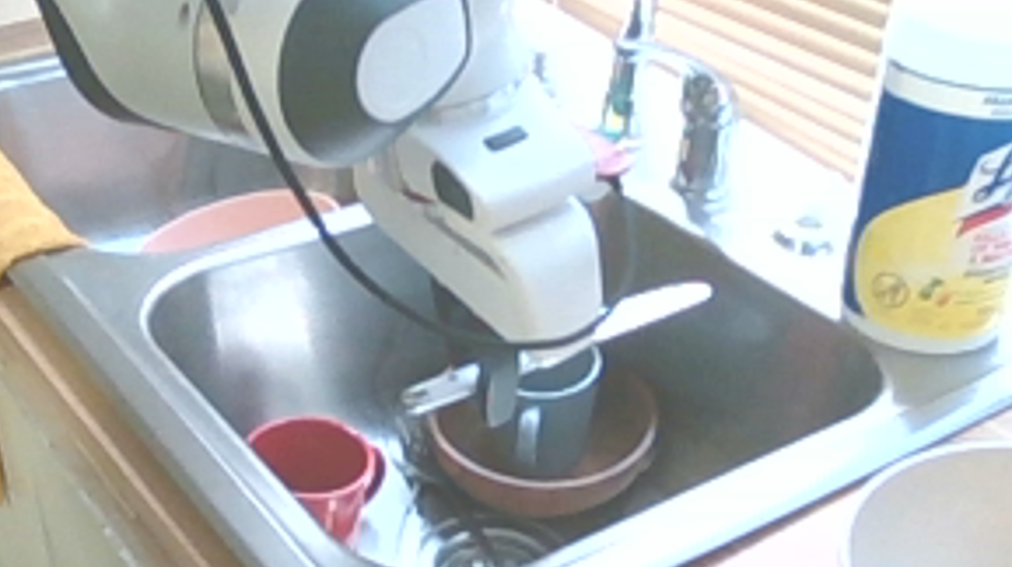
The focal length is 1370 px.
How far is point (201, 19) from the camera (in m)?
0.55
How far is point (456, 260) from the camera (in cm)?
71.0
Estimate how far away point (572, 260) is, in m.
0.64
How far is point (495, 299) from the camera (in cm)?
68.6
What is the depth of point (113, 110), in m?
0.62
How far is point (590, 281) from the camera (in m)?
0.65
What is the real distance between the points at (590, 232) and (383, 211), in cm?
17.0
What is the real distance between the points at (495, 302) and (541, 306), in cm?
4.6
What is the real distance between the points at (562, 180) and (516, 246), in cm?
3.6
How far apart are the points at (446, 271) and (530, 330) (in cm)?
9.0
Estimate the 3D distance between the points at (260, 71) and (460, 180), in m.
0.12
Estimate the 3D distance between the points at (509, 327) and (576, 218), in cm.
6.9
